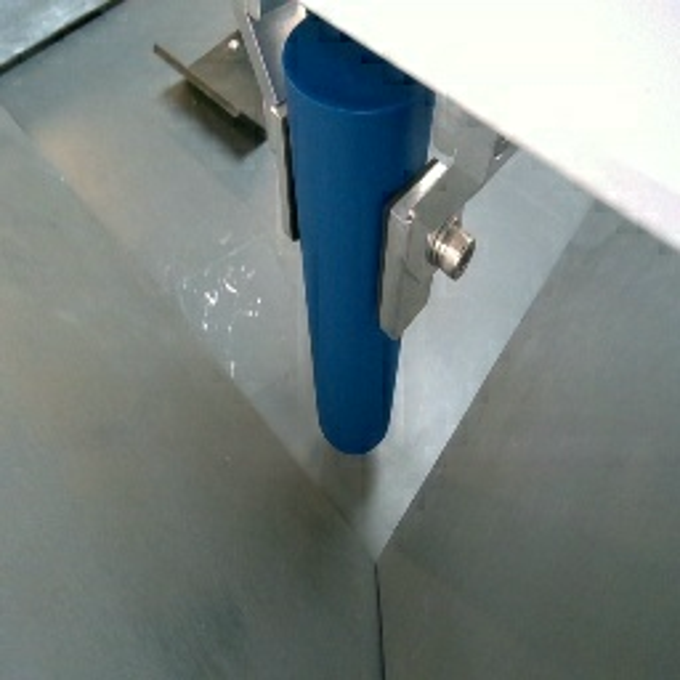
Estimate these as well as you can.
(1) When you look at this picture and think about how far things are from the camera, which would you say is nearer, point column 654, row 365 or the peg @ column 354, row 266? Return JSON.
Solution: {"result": "peg @ column 354, row 266"}
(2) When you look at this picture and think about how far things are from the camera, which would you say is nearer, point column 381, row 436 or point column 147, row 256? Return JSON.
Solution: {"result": "point column 381, row 436"}
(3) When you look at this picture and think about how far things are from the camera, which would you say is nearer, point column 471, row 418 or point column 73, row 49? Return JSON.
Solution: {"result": "point column 471, row 418"}
